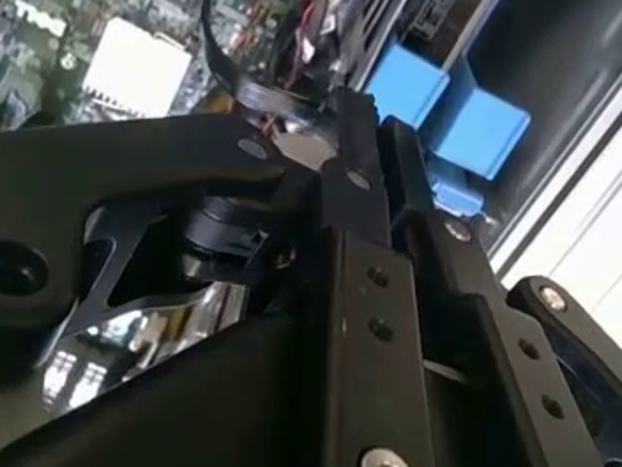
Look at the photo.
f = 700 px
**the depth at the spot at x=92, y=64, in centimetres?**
36.3 cm

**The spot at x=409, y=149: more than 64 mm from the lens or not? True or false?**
true

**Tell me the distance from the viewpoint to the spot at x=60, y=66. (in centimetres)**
37.1 cm

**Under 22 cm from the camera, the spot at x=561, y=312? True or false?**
true

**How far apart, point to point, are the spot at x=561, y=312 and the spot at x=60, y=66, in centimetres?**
32.6 cm

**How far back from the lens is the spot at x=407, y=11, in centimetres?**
21.4 cm

